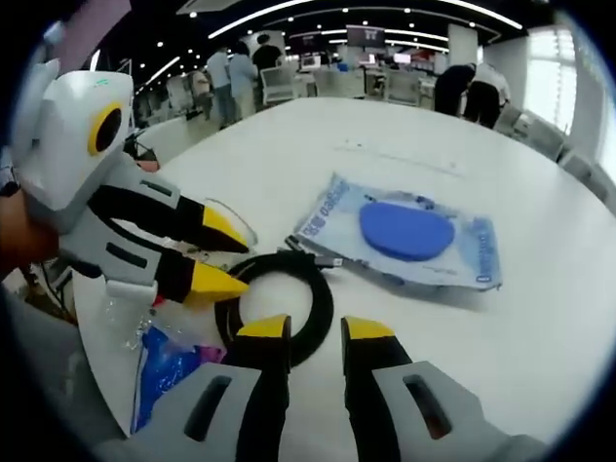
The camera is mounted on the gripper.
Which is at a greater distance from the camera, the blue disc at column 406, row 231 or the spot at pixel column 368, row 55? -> The spot at pixel column 368, row 55
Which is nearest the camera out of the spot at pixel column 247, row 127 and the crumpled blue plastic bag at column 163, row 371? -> The crumpled blue plastic bag at column 163, row 371
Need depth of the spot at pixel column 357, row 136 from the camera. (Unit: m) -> 0.426 m
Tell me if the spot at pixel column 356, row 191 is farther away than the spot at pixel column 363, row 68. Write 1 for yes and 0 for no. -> 0
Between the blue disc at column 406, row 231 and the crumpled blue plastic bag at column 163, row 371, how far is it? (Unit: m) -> 0.259 m
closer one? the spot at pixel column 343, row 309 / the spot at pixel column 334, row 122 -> The spot at pixel column 343, row 309
